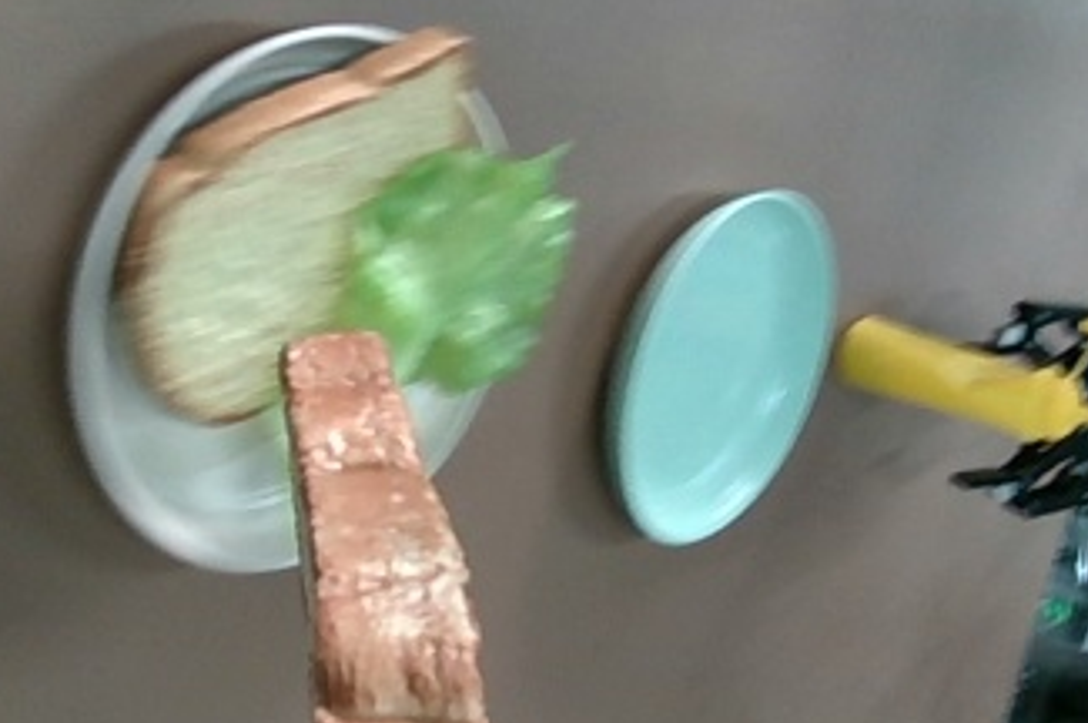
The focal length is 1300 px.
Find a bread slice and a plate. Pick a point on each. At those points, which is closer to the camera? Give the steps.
Bread slice: pixel (232, 262), depth ≈ 42.2 cm
Plate: pixel (724, 356), depth ≈ 74.6 cm
Comparison: 42.2 < 74.6
Answer: bread slice
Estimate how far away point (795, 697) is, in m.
1.021
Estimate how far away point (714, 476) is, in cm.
76.7
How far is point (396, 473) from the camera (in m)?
0.153
